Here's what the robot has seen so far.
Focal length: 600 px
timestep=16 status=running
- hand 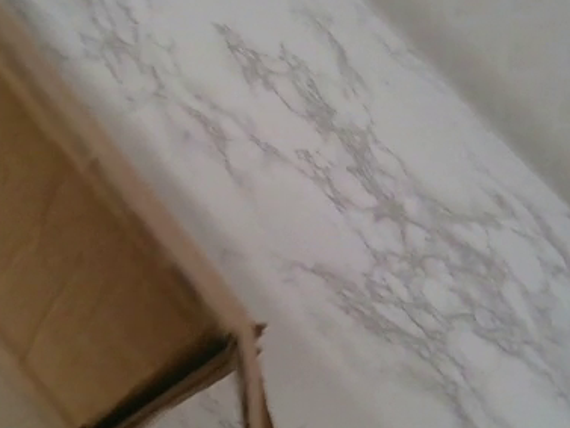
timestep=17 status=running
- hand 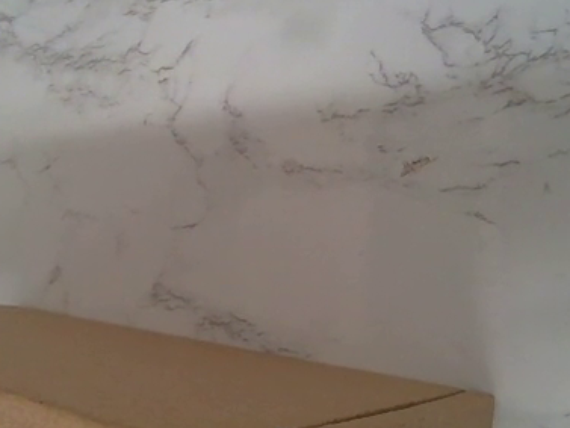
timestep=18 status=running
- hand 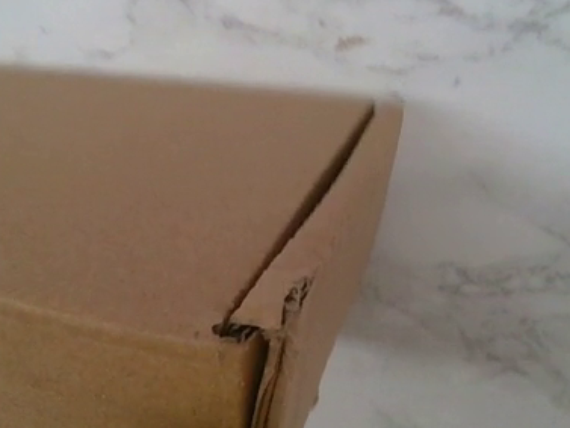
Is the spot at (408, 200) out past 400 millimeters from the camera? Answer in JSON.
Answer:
{"answer": false}
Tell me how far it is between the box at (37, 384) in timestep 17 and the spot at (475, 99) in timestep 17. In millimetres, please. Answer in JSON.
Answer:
{"answer_mm": 192}
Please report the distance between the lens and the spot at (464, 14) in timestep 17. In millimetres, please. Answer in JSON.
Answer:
{"answer_mm": 251}
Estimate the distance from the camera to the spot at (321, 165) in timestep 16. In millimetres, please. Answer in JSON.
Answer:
{"answer_mm": 423}
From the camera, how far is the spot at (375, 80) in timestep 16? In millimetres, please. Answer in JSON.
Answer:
{"answer_mm": 506}
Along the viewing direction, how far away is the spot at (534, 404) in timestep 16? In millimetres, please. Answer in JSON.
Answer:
{"answer_mm": 404}
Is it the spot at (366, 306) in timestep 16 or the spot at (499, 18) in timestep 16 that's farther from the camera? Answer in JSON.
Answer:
{"answer": "spot at (499, 18) in timestep 16"}
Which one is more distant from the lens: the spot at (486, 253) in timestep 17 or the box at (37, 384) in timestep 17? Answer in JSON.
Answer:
{"answer": "spot at (486, 253) in timestep 17"}
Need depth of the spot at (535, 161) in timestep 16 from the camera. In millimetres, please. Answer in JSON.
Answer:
{"answer_mm": 556}
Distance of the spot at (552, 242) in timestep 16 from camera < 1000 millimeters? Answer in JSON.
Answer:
{"answer": true}
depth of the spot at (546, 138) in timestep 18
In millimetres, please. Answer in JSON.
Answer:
{"answer_mm": 241}
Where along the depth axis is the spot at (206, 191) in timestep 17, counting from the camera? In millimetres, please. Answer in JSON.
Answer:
{"answer_mm": 302}
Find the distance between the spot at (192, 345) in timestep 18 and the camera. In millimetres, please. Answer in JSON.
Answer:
{"answer_mm": 85}
